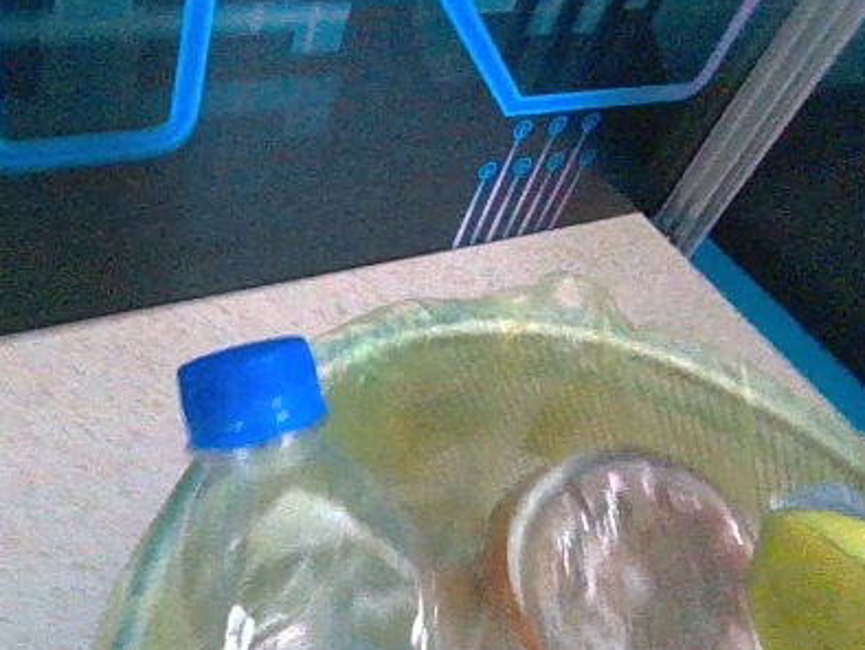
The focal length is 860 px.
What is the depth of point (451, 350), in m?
0.27
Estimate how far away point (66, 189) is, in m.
0.51
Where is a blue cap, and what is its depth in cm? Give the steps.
Pixel: (251, 387)
Edges: (184, 412), (320, 378)
Apparent size = √((320 − 184)² + (412 − 378)²) = 140 px
Actual size ≈ 2.9 cm
Depth = focal length × actual size / apparent size = 860 × 2.9 / 140 = 17.8 cm
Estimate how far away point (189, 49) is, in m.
0.48
